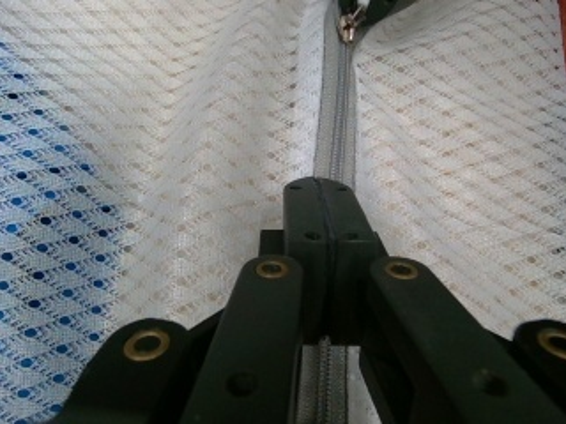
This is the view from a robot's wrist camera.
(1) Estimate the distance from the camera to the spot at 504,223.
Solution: 10.4 cm
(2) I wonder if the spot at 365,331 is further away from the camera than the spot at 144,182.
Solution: no
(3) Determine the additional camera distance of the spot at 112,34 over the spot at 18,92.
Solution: 2.2 cm
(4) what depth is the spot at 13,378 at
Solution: 8.9 cm
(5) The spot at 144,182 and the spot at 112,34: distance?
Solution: 5.6 cm
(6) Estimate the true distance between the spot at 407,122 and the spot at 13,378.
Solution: 12.8 cm
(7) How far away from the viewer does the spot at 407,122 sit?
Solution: 12.3 cm
